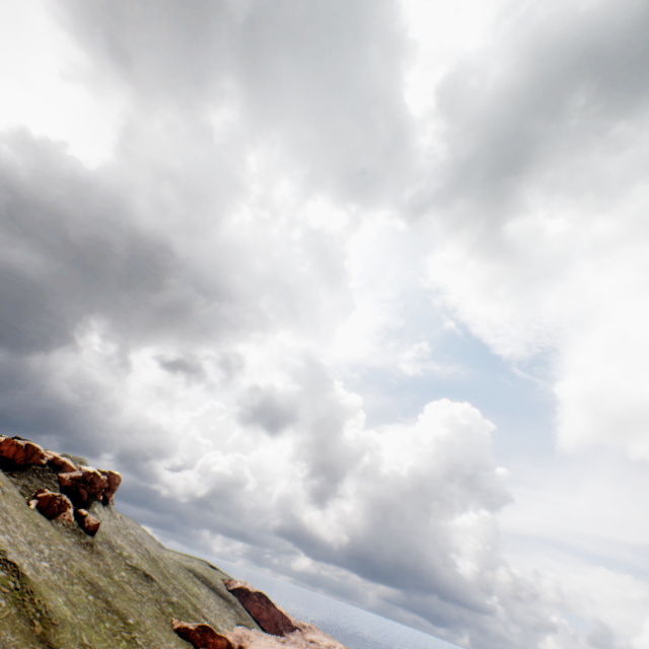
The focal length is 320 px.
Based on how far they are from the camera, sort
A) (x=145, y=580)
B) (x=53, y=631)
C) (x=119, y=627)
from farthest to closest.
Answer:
(x=145, y=580) → (x=119, y=627) → (x=53, y=631)

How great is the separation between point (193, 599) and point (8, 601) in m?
57.4

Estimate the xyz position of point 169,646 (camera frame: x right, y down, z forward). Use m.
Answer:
(-24.14, 50.26, 50.66)

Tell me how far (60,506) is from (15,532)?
1991 cm

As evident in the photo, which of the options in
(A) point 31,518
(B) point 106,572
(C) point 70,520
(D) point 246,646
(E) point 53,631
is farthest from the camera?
(D) point 246,646

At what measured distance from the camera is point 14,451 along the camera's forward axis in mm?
64438

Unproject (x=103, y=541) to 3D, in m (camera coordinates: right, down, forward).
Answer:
(-43.80, 42.99, 64.44)

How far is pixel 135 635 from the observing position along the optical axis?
4612cm

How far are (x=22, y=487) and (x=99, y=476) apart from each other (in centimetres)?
1545

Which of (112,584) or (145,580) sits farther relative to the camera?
(145,580)

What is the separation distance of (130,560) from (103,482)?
704 inches

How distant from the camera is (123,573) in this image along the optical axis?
6038 cm

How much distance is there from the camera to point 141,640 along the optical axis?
46.2 meters

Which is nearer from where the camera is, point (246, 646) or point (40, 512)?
point (40, 512)

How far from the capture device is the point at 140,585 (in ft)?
202

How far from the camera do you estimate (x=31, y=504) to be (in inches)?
2239

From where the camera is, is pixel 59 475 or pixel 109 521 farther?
pixel 109 521

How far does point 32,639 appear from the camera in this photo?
3022 cm

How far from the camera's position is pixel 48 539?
51.0 meters

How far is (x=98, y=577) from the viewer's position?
52.7 m

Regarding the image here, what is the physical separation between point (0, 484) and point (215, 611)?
58742 millimetres

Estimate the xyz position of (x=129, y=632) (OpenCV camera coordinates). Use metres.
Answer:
(-27.50, 43.36, 45.72)

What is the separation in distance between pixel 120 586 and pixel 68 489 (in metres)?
23.4
